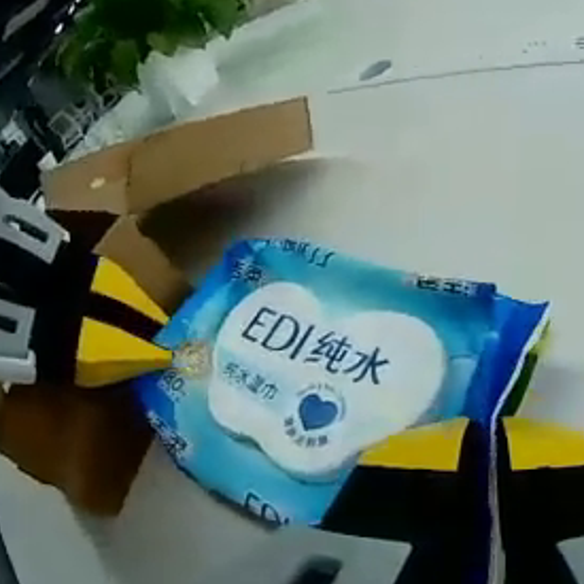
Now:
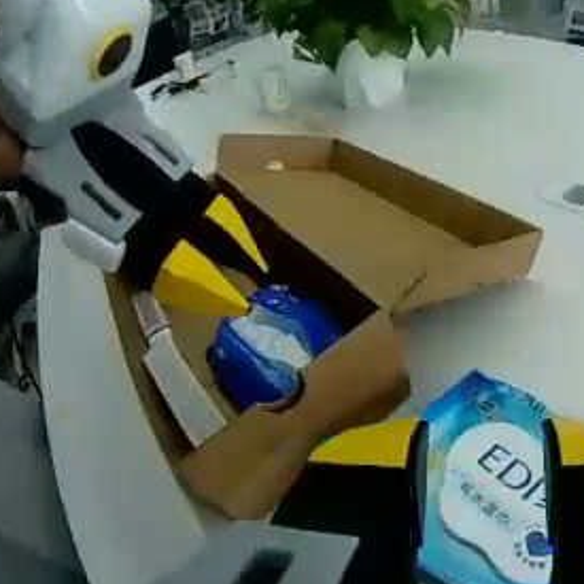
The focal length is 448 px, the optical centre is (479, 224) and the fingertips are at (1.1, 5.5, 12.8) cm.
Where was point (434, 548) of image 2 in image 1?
[212, 457]
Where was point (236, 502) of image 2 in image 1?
[71, 487]
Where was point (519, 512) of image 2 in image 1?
[288, 377]
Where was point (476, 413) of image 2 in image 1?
[246, 285]
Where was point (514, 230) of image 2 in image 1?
[274, 106]
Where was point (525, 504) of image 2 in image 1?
[294, 364]
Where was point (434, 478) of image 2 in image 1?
[204, 372]
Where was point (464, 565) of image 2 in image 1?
[238, 466]
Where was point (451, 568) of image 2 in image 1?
[229, 475]
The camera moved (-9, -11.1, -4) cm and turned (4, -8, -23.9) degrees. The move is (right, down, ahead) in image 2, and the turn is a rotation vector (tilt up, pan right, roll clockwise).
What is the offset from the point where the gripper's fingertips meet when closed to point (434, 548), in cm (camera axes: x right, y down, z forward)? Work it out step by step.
In image 1: (212, 457)
Lens distortion: too large to triangulate
Depth ~ 18.3 cm
Right of the camera ~ -2.3 cm
Down from the camera ~ 16.5 cm
Offset = (right, down, depth) - fingertips = (-2.3, 16.5, 18.3) - (1.1, 5.5, 12.8) = (-3.4, 11.0, 5.5) cm
Would the fingertips close on that exact spot? no
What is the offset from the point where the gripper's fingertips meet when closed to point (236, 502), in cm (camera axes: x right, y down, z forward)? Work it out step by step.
In image 1: (71, 487)
Lens distortion: too large to triangulate
Depth ~ 19.6 cm
Right of the camera ~ -14.2 cm
Down from the camera ~ 16.2 cm
Offset = (right, down, depth) - fingertips = (-14.2, 16.2, 19.6) - (1.1, 5.5, 12.8) = (-15.3, 10.7, 6.8) cm
Would the fingertips close on that exact spot? no
